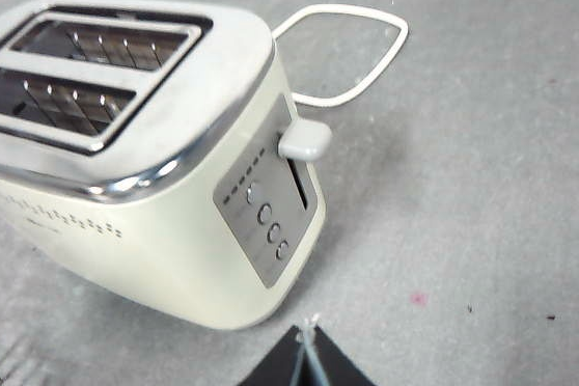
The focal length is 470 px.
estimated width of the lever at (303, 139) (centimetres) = 2.8
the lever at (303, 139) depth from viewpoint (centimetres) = 28.0
